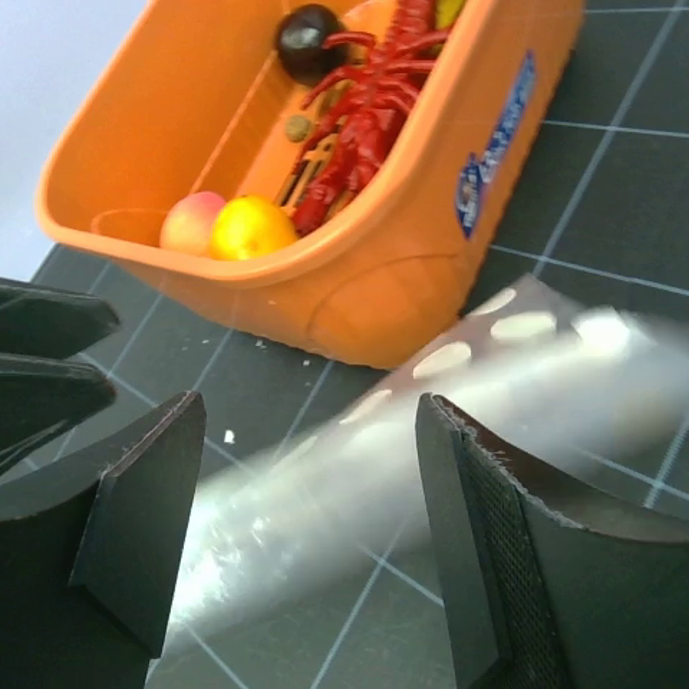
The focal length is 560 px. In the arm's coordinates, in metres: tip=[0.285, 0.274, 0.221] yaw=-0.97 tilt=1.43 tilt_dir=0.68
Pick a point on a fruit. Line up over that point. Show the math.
Fruit: pixel (253, 228)
Spot straight below the gripper: (487, 546)
Gap right in the image: about -0.093 m
Gap up in the image: about 0.179 m
Image right, in the arm's axes = (cos(yaw), sin(yaw)) = (cos(-0.97), sin(-0.97)) = (0.565, -0.825)
Image up, in the arm's axes = (-sin(yaw), cos(yaw)) = (0.825, 0.565)
Move = gap right * image right + gap up * image up = -0.093 * (0.565, -0.825) + 0.179 * (0.825, 0.565) = (0.095, 0.178) m
New position = tip + move = (0.285, 0.274) + (0.095, 0.178) = (0.380, 0.452) m
Length of the move = sqrt(0.095^2 + 0.178^2) = 0.202 m
Lined up to begin with (within 0.02 m)? 0.202 >= 0.02, so no
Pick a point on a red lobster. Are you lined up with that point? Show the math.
Red lobster: pixel (383, 92)
Spot straight below the gripper: (487, 546)
Gap right in the image: about -0.011 m
Gap up in the image: about 0.300 m
Image right, in the arm's axes = (cos(yaw), sin(yaw)) = (cos(-0.97), sin(-0.97)) = (0.565, -0.825)
Image up, in the arm's axes = (-sin(yaw), cos(yaw)) = (0.825, 0.565)
Move = gap right * image right + gap up * image up = -0.011 * (0.565, -0.825) + 0.300 * (0.825, 0.565) = (0.241, 0.179) m
New position = tip + move = (0.285, 0.274) + (0.241, 0.179) = (0.526, 0.453) m
Length of the move = sqrt(0.241^2 + 0.179^2) = 0.300 m
Lined up (within 0.02 m)? 0.300 >= 0.02, so no
